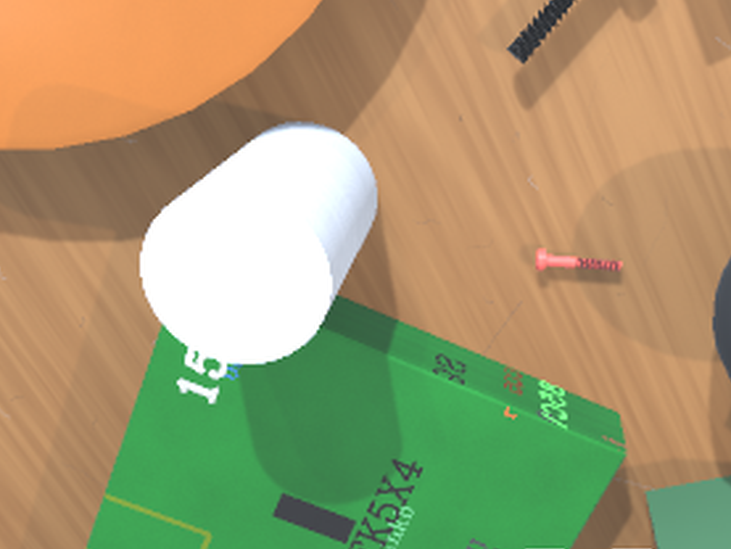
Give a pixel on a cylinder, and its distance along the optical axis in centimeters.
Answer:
[259,244], 18.0 centimeters

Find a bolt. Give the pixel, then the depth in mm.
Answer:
[573,262], 231 mm

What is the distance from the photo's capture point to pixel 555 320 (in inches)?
9.54

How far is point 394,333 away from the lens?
240mm

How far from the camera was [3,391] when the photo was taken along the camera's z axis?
10.94 inches

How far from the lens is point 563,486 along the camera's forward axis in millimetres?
233
